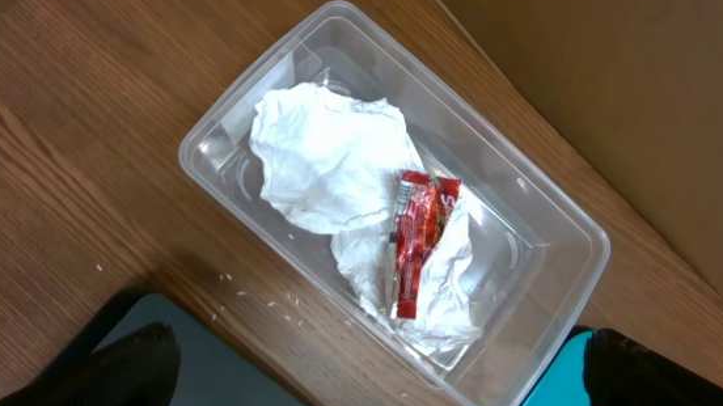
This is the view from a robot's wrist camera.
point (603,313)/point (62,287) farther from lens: point (603,313)
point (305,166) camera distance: 40.0 cm
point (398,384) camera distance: 40.6 cm
